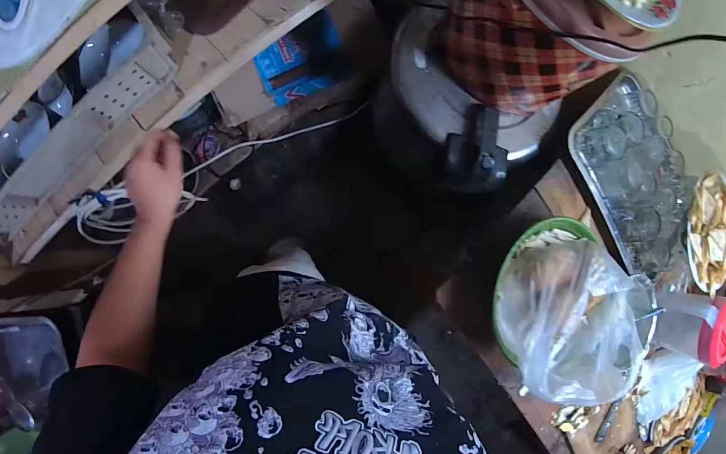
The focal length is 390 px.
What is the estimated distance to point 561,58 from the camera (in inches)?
16.25

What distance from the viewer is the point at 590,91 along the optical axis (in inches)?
25.69

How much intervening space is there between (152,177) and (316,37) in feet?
2.381

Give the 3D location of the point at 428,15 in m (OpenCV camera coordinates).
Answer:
(0.149, -0.416, 0.689)

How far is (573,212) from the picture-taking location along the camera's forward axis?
2.124ft

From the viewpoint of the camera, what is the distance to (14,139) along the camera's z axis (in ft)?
1.758

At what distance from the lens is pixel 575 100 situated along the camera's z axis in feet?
2.171

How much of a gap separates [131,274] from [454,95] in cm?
59.0

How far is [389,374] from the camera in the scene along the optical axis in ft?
0.997

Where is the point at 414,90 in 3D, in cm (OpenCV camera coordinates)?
(9.8, -24.0, 66.0)

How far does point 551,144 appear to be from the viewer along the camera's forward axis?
70.0 cm

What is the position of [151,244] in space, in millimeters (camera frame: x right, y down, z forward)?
(-252, 24, 416)

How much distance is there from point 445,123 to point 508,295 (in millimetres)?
309

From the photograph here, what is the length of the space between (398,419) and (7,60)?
536 mm

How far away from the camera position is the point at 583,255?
52.7cm

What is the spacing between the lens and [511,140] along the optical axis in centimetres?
65.9
